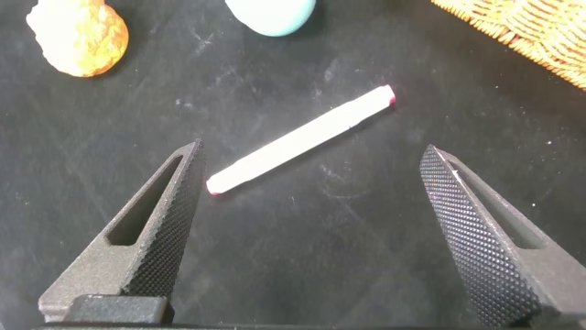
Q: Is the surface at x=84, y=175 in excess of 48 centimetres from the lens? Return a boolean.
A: False
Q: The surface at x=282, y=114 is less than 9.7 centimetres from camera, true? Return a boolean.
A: False
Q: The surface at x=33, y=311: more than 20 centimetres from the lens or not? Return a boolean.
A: True
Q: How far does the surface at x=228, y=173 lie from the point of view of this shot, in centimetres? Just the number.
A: 23.0
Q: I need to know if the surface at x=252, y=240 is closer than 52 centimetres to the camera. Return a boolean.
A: True
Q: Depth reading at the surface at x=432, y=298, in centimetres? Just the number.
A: 19.1
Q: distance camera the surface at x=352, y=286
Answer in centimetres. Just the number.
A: 20.5
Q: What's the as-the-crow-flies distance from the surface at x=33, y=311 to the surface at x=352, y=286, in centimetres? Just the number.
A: 29.5
